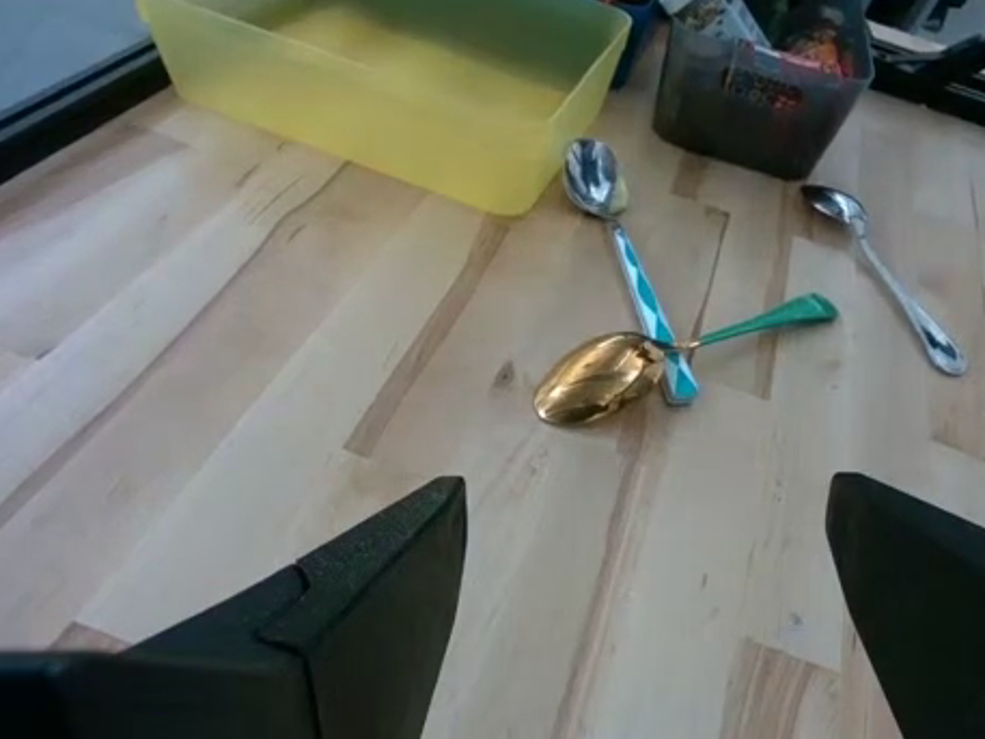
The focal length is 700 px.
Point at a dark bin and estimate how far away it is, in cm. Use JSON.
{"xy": [751, 108], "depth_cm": 47.0}
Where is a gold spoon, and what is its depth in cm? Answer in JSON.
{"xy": [608, 371], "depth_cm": 32.4}
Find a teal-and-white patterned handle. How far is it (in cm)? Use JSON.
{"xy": [680, 382], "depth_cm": 33.8}
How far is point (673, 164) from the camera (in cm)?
48.7
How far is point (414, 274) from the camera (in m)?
0.365
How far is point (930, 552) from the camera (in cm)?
8.0
